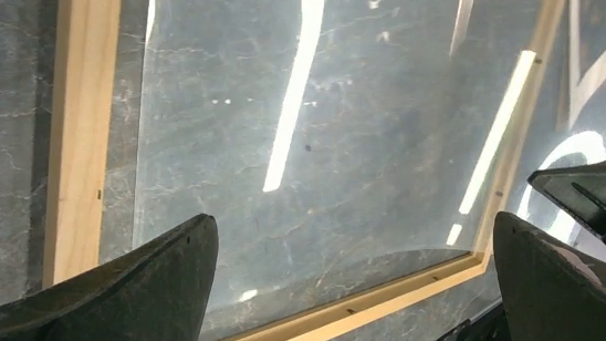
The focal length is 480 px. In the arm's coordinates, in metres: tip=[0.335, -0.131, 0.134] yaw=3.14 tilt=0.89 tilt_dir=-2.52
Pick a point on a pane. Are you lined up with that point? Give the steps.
Pane: pixel (321, 94)
Spot straight below the gripper: (168, 129)
Gap right in the image: about 0.099 m
Gap up in the image: about -0.003 m
Image right, in the arm's axes = (cos(yaw), sin(yaw)) = (cos(3.14), sin(3.14)) = (-1.000, 0.002)
Image up, in the arm's axes = (-sin(yaw), cos(yaw)) = (-0.002, -1.000)
Move = gap right * image right + gap up * image up = 0.099 * (-1.000, 0.002) + (-0.003) * (-0.002, -1.000) = (-0.099, 0.003) m
Goal = tip + move = (0.335, -0.131) + (-0.099, 0.003) = (0.236, -0.128) m
Distance to move = sqrt((-0.099)^2 + 0.003^2) = 0.099 m
Lined up (within 0.02 m)? 0.099 >= 0.02, so no
